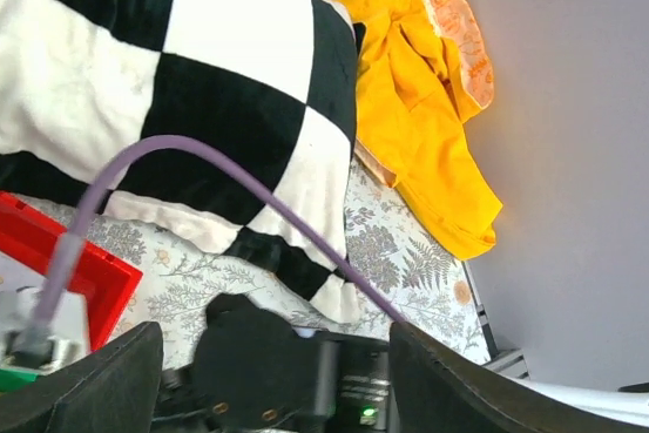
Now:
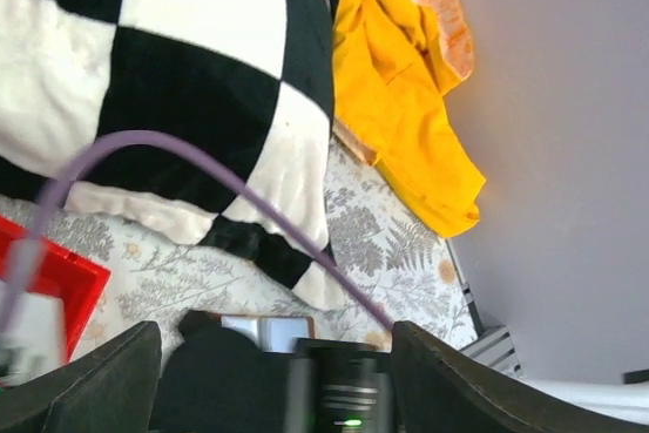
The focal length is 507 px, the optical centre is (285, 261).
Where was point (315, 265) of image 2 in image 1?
[332, 279]
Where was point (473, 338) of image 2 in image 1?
[486, 359]
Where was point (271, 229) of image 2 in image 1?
[292, 242]
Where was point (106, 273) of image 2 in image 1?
[138, 275]
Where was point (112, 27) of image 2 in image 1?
[156, 54]
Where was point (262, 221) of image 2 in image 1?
[284, 234]
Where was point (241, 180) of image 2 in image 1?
[268, 190]
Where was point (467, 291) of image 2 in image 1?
[482, 313]
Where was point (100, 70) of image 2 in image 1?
[144, 91]
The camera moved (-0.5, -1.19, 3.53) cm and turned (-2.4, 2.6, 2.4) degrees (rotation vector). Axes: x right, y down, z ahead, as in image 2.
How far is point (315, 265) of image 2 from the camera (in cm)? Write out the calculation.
In image 1: (332, 279)
Lens distortion: small
Without the rotation = (332, 279) rotated by (2.4, -2.6, -2.4) degrees = (309, 256)
Parallax in y = 256 - 265 = -9 px, too small to triangulate
Depth by eye ≈ 61.8 cm
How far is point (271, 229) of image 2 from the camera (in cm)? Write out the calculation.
In image 1: (292, 242)
Lens distortion: small
Without the rotation = (292, 242) rotated by (2.4, -2.6, -2.4) degrees = (268, 221)
Parallax in y = 221 - 229 = -8 px, too small to triangulate
Depth by eye ≈ 58.0 cm
